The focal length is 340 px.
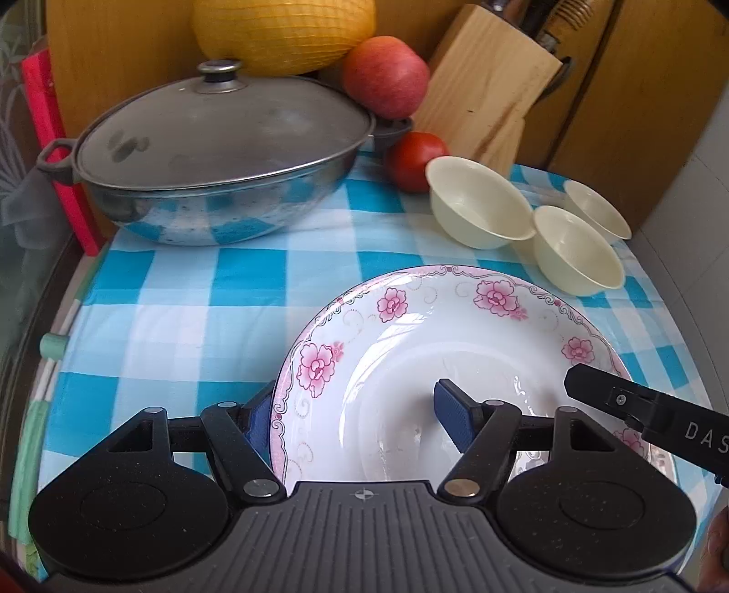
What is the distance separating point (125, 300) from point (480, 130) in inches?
14.76

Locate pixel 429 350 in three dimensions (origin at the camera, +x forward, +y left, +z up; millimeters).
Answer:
(178, -35, -22)

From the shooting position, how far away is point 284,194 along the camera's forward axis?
8.06 inches

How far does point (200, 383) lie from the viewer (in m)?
0.183

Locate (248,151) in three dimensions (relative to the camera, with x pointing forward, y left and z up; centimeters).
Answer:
(18.6, 7.1, 9.7)

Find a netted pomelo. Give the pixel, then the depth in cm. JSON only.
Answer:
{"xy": [283, 32], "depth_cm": 18.8}

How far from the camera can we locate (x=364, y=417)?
154 millimetres

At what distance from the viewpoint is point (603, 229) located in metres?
0.324

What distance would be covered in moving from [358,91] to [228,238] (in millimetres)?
166

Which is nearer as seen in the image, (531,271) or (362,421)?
(362,421)

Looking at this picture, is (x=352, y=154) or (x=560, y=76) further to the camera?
(x=560, y=76)

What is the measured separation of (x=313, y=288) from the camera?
0.791ft

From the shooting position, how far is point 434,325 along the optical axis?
0.182 m

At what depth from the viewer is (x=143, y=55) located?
26.3 cm

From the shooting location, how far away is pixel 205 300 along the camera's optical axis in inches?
8.57

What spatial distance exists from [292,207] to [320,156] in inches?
1.60

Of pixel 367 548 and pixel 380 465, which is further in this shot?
pixel 380 465

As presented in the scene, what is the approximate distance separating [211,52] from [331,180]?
6.55 inches
